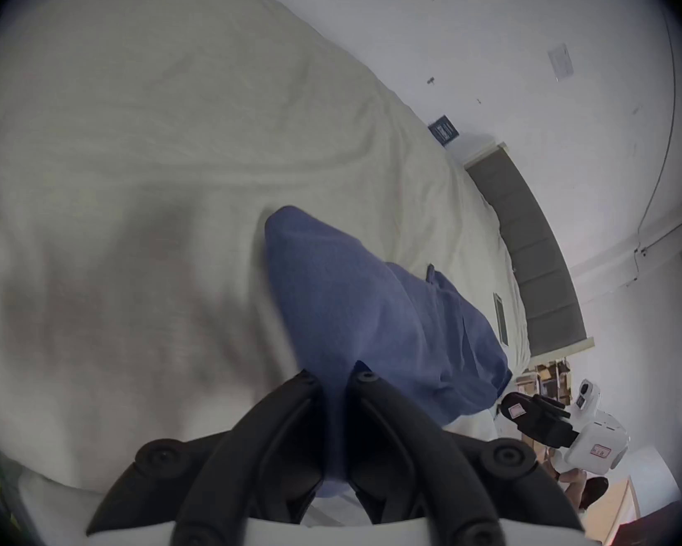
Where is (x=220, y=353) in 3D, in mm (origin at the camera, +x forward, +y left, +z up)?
(118, 68, -47)

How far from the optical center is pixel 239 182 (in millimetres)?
159

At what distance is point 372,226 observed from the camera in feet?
0.863

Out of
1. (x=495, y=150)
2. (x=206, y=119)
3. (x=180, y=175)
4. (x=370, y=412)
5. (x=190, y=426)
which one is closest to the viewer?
(x=370, y=412)

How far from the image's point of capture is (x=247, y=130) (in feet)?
0.585

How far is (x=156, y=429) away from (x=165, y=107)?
226 millimetres

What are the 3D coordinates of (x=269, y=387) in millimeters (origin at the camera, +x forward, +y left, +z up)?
(132, 44, -71)

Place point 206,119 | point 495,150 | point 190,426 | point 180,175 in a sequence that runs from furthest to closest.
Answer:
point 495,150, point 206,119, point 180,175, point 190,426

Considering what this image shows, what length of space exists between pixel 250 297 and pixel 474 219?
0.819 meters

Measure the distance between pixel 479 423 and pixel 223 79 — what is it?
65.9 cm

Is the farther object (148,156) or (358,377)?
(148,156)

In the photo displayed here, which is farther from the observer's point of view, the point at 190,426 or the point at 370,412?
the point at 190,426

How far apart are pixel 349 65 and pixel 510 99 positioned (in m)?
1.047

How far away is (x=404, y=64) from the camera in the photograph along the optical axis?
2.541 ft

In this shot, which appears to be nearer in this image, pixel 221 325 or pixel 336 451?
pixel 336 451

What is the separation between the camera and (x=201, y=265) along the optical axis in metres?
0.125

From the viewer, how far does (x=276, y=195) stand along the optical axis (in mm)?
180

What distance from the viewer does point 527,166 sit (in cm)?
128.1

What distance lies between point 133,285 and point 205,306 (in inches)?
1.73

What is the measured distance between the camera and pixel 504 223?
99.6 cm

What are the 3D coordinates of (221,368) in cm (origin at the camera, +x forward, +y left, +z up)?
(11.6, 6.7, -5.5)

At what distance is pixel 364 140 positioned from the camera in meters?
0.330

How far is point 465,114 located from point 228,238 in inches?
56.44
